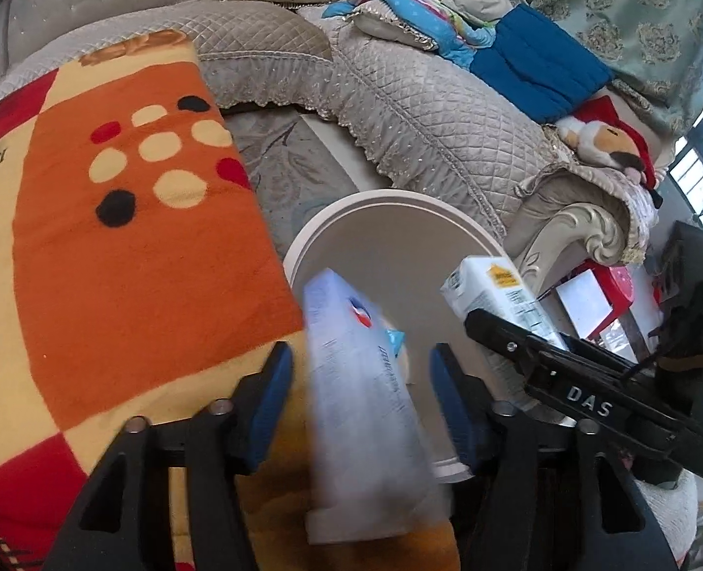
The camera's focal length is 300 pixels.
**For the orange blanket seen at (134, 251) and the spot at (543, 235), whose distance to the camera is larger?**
The spot at (543, 235)

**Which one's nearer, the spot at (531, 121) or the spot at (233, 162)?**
The spot at (233, 162)

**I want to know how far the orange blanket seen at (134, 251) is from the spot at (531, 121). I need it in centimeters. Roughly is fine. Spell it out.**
Ninety-two centimetres

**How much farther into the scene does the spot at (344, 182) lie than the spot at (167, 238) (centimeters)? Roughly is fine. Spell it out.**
Seventy-seven centimetres

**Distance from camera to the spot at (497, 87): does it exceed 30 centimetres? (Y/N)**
Y

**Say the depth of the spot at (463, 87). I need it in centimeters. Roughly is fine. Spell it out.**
Sixty-one centimetres

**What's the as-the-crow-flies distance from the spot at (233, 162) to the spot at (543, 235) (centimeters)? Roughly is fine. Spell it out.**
Fifty-eight centimetres

